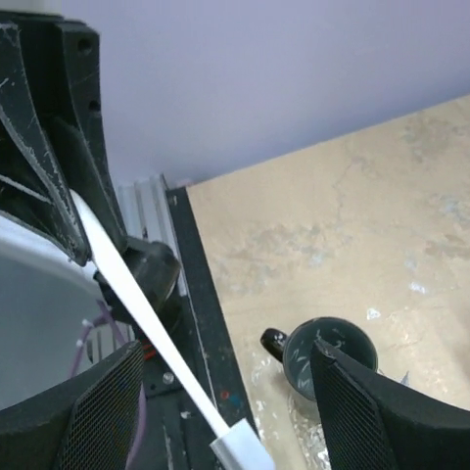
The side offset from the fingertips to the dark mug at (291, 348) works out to 6.4 cm to the right.
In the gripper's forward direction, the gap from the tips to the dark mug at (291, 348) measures 16.5 cm.
